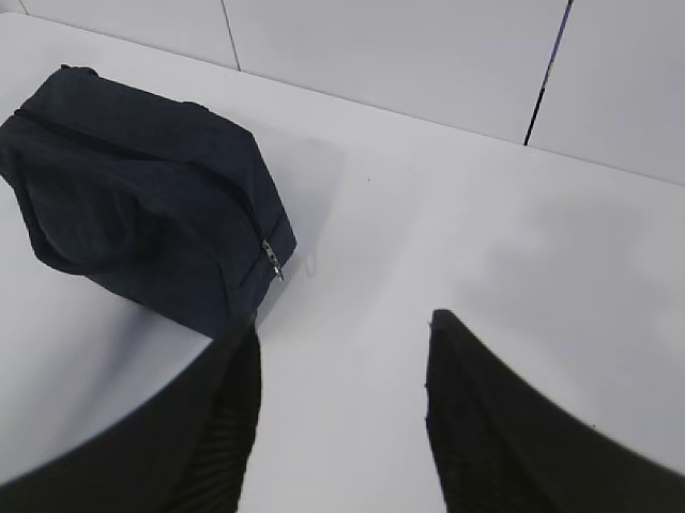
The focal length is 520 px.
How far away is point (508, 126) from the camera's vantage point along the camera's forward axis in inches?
24.91

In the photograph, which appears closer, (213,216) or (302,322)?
(213,216)

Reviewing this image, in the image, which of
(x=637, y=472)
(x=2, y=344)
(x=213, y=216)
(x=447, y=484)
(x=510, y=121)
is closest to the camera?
(x=637, y=472)

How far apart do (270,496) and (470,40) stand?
0.488m

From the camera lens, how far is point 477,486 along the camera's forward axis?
81 millimetres

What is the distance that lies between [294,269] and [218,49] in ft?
1.304

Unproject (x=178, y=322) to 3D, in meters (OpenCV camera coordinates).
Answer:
(-0.158, 0.081, 0.500)

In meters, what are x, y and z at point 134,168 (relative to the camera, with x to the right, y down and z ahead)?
(-0.151, -0.049, 0.380)

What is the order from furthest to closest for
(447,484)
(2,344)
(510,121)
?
(510,121) > (2,344) > (447,484)

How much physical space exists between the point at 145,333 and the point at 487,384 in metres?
0.471

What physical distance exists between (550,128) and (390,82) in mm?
201

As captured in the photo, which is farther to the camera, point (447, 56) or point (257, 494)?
point (447, 56)

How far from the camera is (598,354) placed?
475mm

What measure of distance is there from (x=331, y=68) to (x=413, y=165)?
0.182 metres

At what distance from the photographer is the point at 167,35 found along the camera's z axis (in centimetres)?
79.0

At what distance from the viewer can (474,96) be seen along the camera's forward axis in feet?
2.044

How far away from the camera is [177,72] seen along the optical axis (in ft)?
2.424

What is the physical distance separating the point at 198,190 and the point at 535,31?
37.8 cm

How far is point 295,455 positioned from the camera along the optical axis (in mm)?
433

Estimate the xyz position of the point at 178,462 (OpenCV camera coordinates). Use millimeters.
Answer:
(-21, 28, 66)

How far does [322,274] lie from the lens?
0.535 m

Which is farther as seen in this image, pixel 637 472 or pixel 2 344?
pixel 2 344

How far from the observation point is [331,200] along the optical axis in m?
0.591
